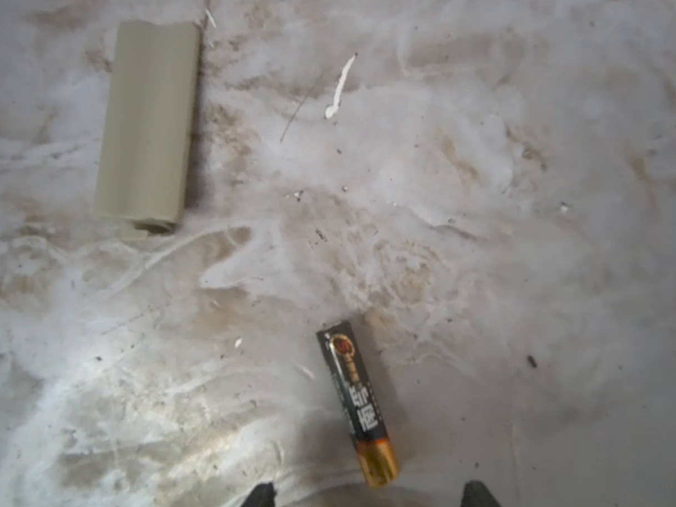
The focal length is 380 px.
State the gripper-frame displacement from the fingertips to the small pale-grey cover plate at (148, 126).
6.1 cm to the left; 7.8 cm up; 5.5 cm forward.

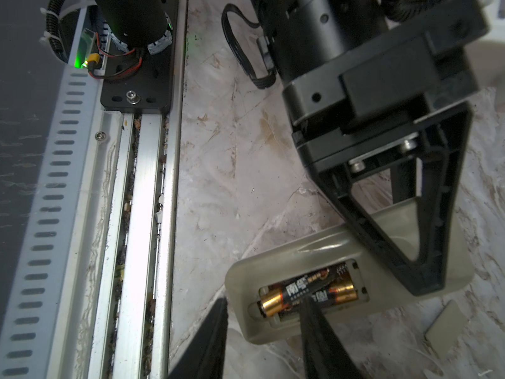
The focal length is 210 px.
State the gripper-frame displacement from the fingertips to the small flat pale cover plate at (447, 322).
19.1 cm to the right; 13.0 cm down; 7.4 cm forward.

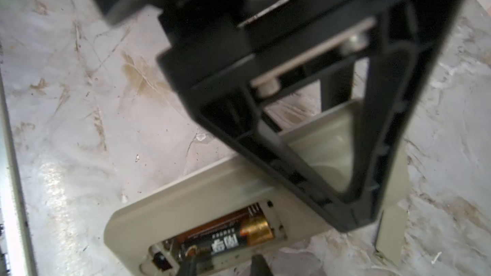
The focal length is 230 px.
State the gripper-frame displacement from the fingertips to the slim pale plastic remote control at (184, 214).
1.5 cm to the left; 1.7 cm up; 1.0 cm forward.

